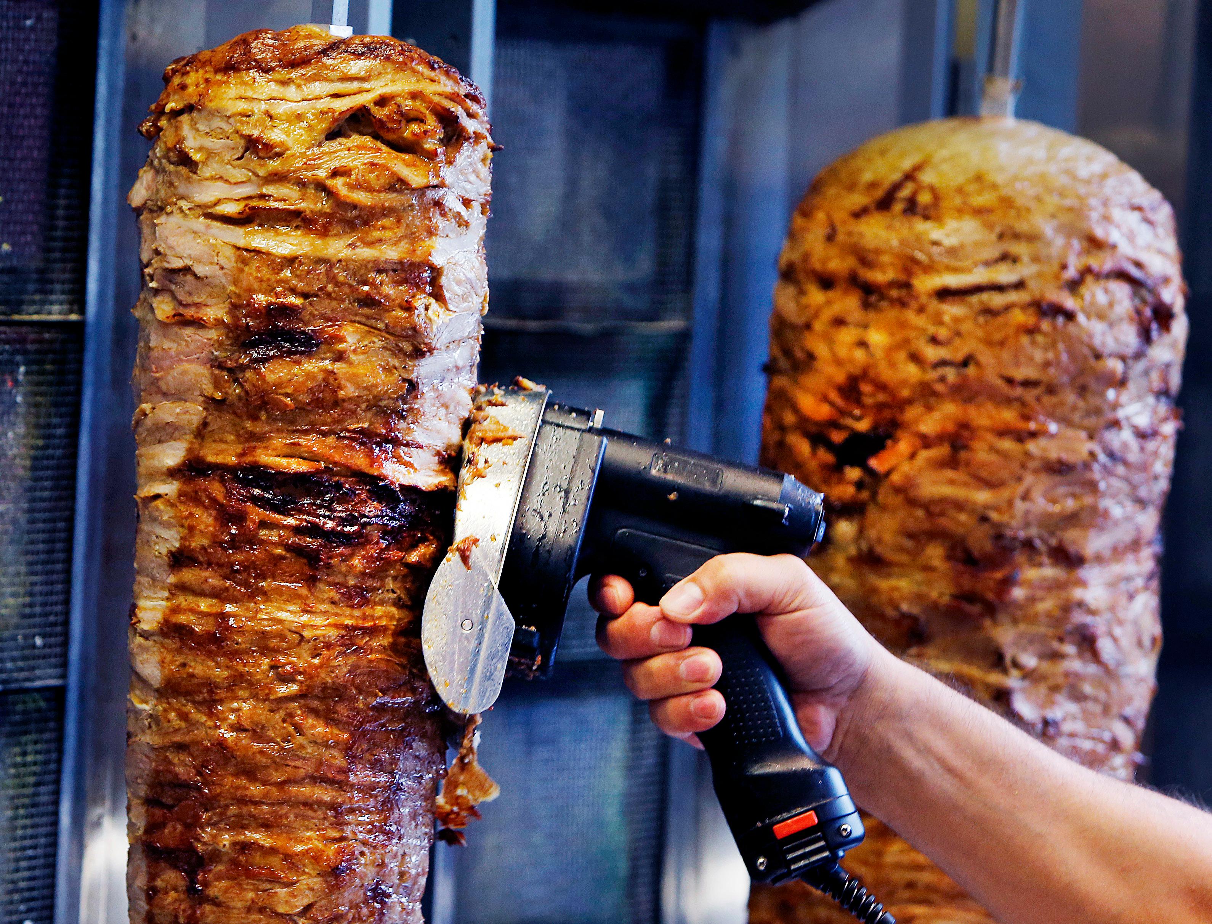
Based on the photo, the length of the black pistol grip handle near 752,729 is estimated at 13.0 cm.
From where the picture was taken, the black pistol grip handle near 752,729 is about 57.4 cm away.
